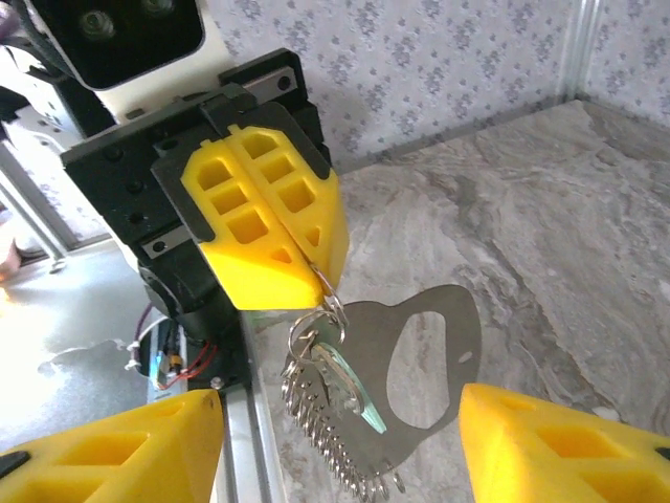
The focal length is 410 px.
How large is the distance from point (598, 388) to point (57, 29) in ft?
1.50

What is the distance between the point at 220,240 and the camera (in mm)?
125

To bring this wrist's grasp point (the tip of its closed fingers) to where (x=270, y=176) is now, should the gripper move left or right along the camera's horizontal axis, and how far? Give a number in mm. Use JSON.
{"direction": "left", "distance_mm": 24}

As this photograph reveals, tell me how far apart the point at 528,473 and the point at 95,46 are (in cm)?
15.0

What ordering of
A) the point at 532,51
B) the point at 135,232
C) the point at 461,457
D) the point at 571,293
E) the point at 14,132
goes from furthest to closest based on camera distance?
the point at 532,51
the point at 571,293
the point at 14,132
the point at 461,457
the point at 135,232

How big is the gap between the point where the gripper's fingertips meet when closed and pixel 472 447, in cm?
3.0

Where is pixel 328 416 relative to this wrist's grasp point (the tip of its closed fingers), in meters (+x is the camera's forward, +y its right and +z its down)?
(0.046, -0.004, 0.021)

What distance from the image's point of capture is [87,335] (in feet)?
1.80

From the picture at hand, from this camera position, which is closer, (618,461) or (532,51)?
(618,461)

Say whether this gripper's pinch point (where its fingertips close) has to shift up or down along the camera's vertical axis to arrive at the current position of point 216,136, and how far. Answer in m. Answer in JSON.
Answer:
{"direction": "up", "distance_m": 0.077}

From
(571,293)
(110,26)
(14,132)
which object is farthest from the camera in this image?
(571,293)

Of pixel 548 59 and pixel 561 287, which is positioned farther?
pixel 548 59

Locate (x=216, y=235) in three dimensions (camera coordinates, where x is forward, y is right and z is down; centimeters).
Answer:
(12.6, -3.7, -0.5)

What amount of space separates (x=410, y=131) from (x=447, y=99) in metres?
0.09

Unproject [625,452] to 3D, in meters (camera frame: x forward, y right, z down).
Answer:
(0.062, 0.044, 0.031)

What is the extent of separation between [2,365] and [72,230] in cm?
25.9

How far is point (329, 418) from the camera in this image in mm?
140

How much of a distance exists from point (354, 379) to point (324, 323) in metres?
0.02

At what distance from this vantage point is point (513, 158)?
68.2 cm

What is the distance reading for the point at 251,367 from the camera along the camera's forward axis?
0.47m

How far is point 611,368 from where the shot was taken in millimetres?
390

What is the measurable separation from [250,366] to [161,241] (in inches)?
12.41

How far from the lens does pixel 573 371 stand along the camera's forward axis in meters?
0.39

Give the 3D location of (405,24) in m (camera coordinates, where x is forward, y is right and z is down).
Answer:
(0.671, 0.114, -0.376)

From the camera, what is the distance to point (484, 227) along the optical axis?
22.35 inches

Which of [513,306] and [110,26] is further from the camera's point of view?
[513,306]

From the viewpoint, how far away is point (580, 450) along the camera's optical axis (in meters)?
0.07
